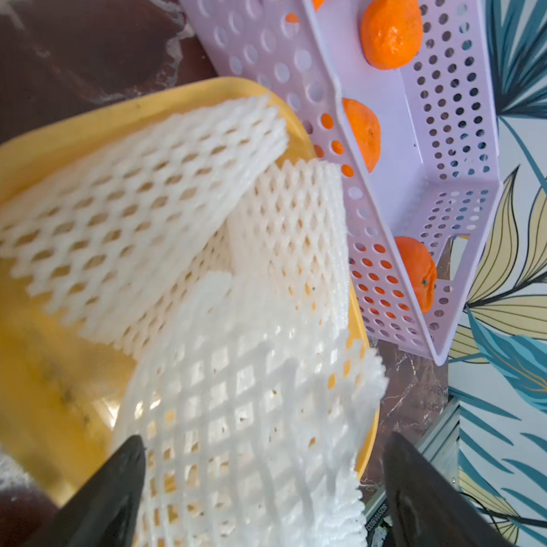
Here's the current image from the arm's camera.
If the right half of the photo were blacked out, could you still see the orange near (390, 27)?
no
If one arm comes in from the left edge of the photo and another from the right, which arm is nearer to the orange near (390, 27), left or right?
right
